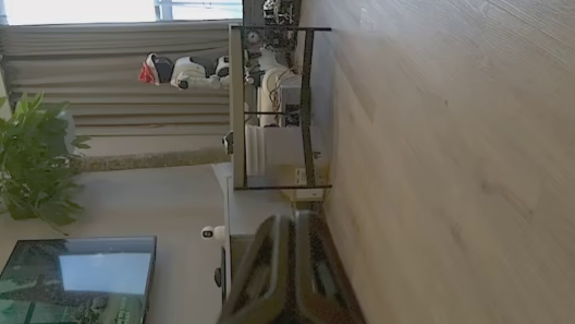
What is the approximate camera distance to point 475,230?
42.31 inches

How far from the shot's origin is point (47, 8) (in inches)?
150.07

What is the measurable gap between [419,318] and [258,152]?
1285 mm

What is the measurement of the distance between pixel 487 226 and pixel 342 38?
130.6 centimetres

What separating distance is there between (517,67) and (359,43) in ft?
3.417

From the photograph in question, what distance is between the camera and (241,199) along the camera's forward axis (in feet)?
8.426

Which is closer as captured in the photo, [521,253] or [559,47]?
[559,47]

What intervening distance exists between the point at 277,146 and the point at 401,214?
1.078m

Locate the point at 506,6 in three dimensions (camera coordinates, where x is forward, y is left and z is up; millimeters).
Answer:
(907, -374, 266)

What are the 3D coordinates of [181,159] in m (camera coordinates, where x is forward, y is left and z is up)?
(3.156, 0.625, 0.015)

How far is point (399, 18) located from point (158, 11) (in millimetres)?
2684

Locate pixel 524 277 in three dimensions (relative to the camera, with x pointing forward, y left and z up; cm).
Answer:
(89.9, -39.2, -19.1)

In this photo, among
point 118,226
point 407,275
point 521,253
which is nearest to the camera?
point 521,253

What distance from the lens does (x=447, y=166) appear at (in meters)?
1.192

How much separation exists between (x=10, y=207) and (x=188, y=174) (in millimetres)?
1149

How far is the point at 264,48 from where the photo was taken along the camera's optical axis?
3486mm

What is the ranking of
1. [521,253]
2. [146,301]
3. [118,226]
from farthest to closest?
[118,226] > [146,301] > [521,253]

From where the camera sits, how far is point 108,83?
3.855 m

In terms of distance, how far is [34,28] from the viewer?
12.375ft

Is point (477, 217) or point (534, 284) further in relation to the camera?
point (477, 217)

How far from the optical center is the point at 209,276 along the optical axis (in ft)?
9.013

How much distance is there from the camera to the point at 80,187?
3532 mm

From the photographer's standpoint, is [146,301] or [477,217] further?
[146,301]
